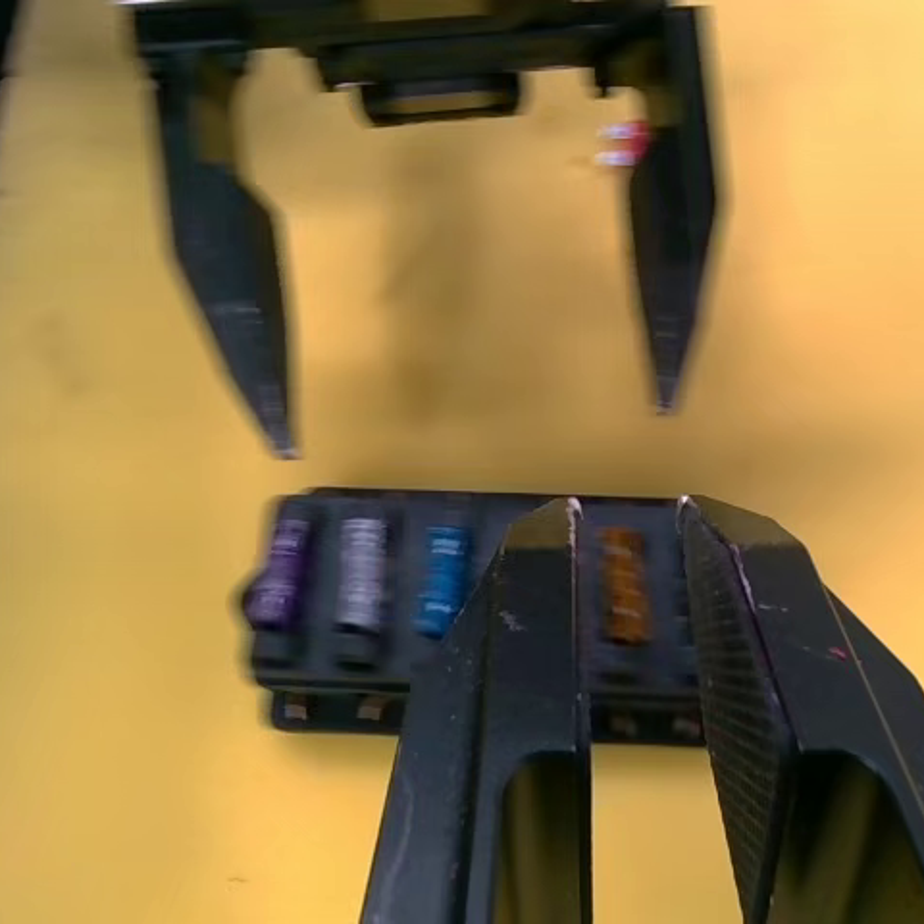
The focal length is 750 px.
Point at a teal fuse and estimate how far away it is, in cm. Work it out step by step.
Pixel: (441, 601)
Edges: (437, 637), (451, 526)
Apparent size = √((451 - 437)² + (637 - 526)²) = 112 px
Actual size ≈ 2.2 cm
Distance = focal length · actual size / apparent size = 750 · 2.2 / 112 = 14.7 cm
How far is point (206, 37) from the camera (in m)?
0.14
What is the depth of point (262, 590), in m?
0.15
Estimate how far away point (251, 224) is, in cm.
13.9
